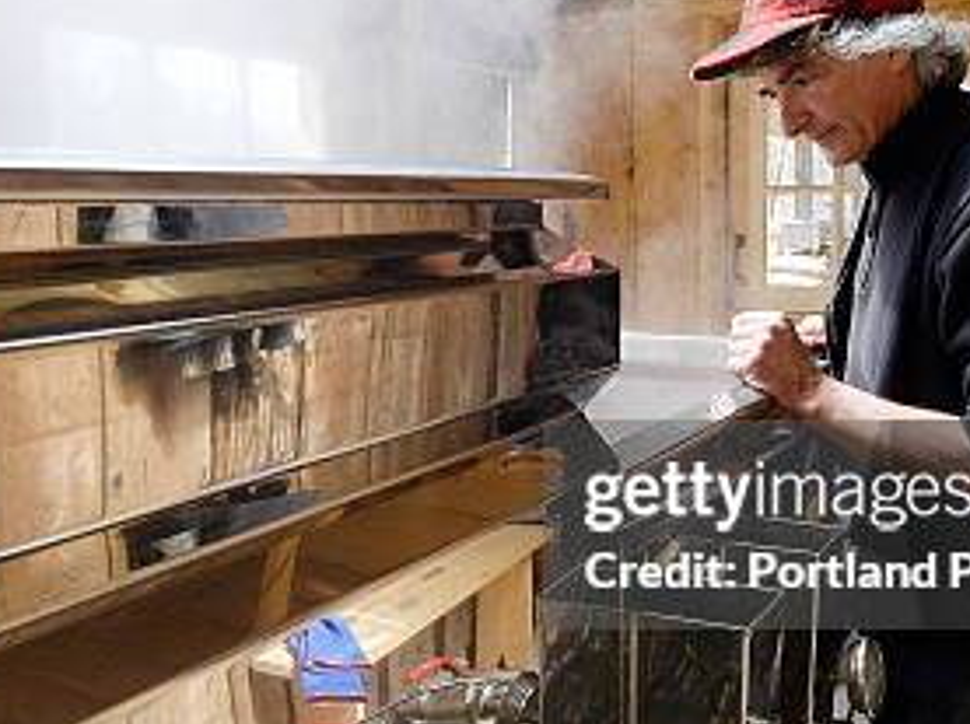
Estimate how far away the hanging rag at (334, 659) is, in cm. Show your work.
Opposite edges: (292, 663), (371, 663)
Actual size ≈ 6.2 cm
Size in the image = 371 − 292 = 79 px
Focal length ≈ 1100 px
Distance from the camera = focal length × actual size ÷ size in the image = 1100 × 6.2 ÷ 79 = 86.3 cm
